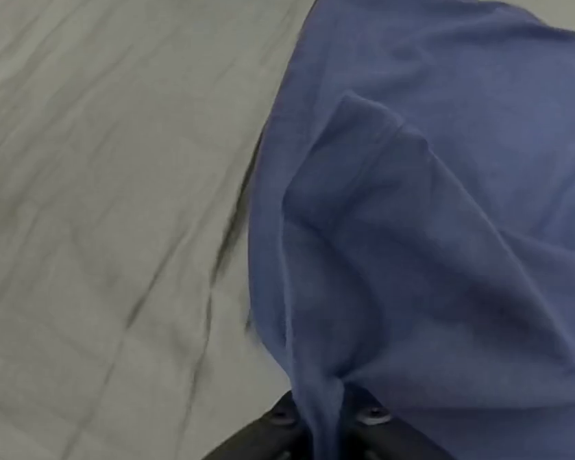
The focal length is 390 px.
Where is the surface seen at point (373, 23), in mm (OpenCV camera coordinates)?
(57, -144, 242)

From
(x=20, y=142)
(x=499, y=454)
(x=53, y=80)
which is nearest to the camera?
(x=499, y=454)

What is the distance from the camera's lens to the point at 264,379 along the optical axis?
0.450 ft

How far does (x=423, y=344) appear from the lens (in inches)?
5.79

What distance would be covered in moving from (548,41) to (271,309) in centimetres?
31.2

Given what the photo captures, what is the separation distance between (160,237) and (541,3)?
0.401 meters

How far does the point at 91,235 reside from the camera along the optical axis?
0.535 feet

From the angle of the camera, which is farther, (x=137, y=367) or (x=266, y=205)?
(x=266, y=205)

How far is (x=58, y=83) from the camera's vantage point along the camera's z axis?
0.211m

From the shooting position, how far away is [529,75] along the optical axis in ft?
0.746

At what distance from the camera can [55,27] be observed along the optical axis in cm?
24.4

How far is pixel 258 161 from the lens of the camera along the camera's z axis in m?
0.181

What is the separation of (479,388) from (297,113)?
0.512 ft

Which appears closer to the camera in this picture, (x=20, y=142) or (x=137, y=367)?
(x=137, y=367)

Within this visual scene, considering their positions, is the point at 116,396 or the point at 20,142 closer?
the point at 116,396

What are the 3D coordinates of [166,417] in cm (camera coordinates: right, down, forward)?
(-4.6, 6.8, 12.9)

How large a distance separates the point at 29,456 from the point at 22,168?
144mm

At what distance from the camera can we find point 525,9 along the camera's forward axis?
273 mm

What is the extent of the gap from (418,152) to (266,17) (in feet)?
0.476

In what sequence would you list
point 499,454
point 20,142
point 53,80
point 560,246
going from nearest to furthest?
point 499,454 < point 560,246 < point 20,142 < point 53,80

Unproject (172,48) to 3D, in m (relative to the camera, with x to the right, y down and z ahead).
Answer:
(-0.074, -0.113, 0.223)

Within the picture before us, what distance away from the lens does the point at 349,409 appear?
8.8 centimetres

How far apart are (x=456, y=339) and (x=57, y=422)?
0.545 feet
